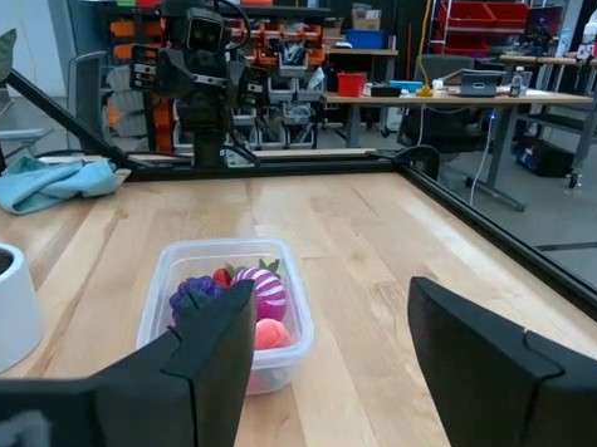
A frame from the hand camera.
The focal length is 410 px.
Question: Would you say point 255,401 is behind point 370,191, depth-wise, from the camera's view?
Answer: no

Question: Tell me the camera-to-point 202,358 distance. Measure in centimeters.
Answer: 6.4 centimetres

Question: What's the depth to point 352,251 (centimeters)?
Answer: 50.8 centimetres

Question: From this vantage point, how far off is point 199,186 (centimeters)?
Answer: 70.7 centimetres

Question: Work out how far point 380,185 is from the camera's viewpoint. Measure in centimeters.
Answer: 73.9 centimetres

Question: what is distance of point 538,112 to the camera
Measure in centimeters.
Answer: 366.0 centimetres

